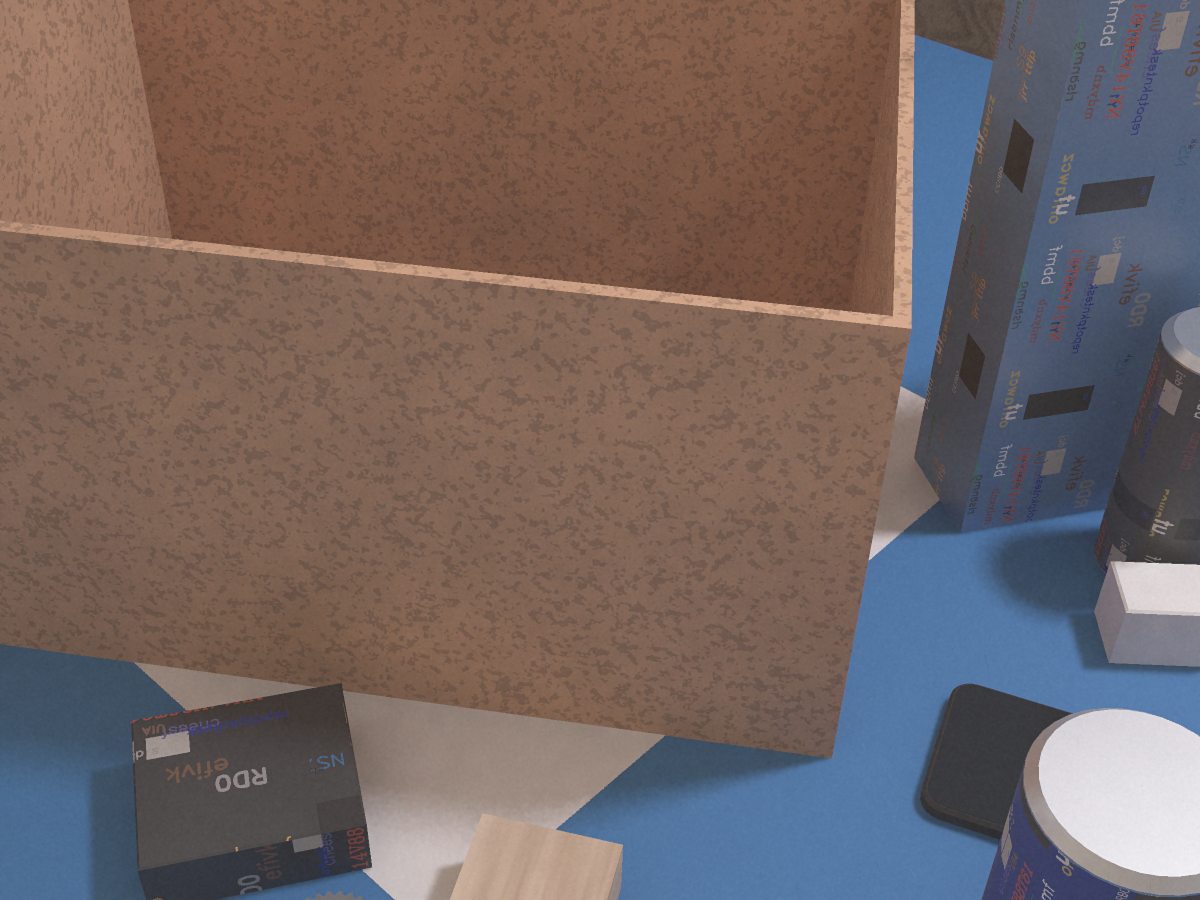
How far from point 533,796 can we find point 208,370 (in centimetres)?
21.4

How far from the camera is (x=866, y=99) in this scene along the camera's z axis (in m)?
0.773

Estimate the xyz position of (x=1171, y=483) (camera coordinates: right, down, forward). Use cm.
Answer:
(24.7, 1.4, 67.4)

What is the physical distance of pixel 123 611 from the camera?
0.658 m

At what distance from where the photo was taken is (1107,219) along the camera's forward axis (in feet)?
2.119

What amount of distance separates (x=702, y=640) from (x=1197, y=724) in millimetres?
225

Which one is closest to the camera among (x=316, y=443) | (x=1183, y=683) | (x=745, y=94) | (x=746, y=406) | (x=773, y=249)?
(x=746, y=406)

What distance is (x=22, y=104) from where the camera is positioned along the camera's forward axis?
708 millimetres

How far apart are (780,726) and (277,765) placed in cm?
20.2

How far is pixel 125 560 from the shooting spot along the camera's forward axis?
637 mm

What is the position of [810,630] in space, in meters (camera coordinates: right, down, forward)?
(0.081, 0.070, 0.600)

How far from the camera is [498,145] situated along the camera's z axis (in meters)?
0.823

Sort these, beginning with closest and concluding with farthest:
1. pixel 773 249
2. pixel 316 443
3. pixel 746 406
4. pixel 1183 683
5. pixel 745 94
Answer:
pixel 746 406 → pixel 316 443 → pixel 1183 683 → pixel 745 94 → pixel 773 249

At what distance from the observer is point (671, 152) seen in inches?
31.87

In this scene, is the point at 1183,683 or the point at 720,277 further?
the point at 720,277

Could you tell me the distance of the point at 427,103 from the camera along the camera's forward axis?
32.03 inches

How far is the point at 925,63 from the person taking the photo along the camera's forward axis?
113.0 centimetres

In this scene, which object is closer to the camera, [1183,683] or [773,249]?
[1183,683]

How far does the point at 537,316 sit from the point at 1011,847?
23.8cm

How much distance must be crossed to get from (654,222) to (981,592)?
0.874 ft

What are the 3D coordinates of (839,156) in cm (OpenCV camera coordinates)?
(12.2, -15.0, 79.6)

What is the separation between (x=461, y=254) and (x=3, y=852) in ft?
1.337

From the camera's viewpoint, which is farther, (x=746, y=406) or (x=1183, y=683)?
(x=1183, y=683)
